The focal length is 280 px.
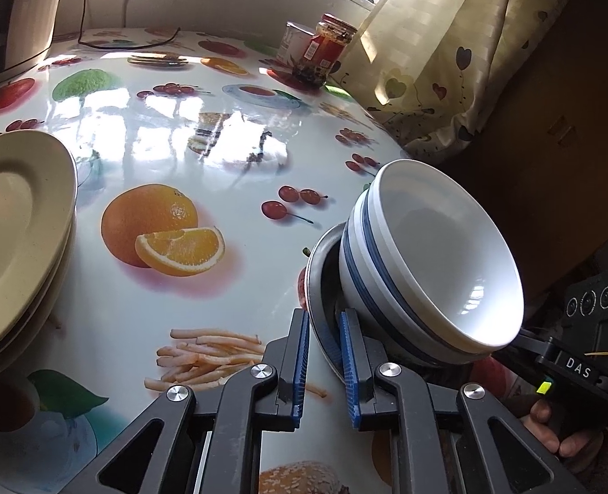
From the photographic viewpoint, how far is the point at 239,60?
0.376 meters

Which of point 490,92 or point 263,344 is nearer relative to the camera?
point 263,344

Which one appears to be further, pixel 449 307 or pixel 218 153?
pixel 218 153

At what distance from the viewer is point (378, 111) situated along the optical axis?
592 mm

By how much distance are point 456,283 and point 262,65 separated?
0.459 metres

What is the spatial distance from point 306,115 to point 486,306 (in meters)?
0.305

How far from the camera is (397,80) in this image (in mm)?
515

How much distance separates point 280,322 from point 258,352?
0.023 m

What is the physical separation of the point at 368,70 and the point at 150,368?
674 mm

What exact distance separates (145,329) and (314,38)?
0.469m

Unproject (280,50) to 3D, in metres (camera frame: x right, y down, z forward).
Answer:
(-0.054, -0.389, 0.443)

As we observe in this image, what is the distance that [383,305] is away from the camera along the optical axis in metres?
0.100

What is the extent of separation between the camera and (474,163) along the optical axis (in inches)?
33.97

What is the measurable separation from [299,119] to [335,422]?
0.318 meters

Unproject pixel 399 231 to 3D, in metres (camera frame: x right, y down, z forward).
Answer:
(0.055, -0.009, 0.152)

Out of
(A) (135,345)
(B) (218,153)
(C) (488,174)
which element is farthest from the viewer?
(C) (488,174)

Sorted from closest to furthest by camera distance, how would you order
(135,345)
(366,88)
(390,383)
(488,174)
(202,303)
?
(390,383), (135,345), (202,303), (366,88), (488,174)

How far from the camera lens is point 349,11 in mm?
506

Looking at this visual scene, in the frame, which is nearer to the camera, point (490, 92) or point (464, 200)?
point (464, 200)

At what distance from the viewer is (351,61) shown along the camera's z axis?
538mm

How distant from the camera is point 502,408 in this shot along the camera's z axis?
51 mm

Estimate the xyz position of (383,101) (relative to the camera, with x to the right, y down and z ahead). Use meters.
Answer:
(0.180, -0.342, 0.557)

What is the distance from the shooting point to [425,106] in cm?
58.6
